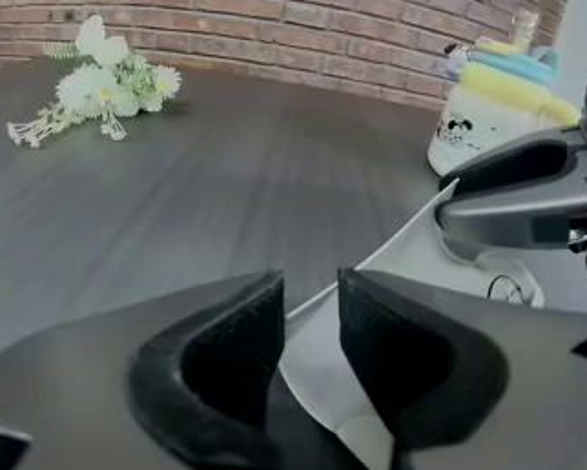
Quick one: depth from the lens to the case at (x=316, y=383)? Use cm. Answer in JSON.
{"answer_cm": 14.5}
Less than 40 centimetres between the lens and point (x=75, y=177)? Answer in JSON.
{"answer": true}
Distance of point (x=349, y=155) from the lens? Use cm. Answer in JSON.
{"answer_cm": 31.1}
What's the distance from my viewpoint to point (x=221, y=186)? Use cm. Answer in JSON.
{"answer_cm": 23.3}
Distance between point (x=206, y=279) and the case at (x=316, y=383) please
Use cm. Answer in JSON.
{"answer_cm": 8.3}
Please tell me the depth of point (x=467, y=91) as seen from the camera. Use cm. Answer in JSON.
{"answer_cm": 23.5}
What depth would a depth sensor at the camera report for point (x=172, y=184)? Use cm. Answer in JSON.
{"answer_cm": 22.3}
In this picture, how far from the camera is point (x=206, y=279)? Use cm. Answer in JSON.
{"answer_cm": 16.8}
